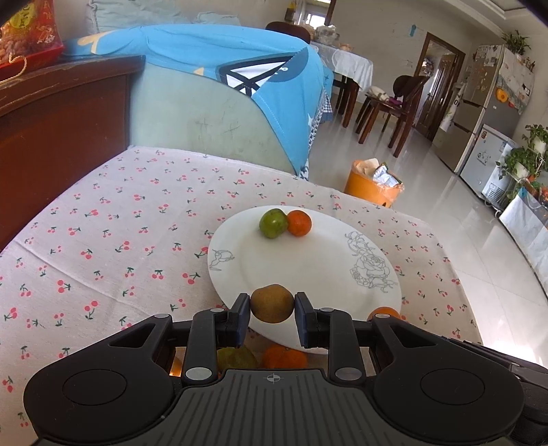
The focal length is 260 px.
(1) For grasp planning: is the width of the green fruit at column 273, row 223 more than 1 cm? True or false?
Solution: True.
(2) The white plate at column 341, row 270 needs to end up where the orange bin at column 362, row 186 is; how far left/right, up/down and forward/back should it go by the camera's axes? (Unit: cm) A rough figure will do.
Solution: 21 cm to the right, 20 cm up, 51 cm forward.
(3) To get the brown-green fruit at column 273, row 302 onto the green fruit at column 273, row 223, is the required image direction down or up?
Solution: Up.
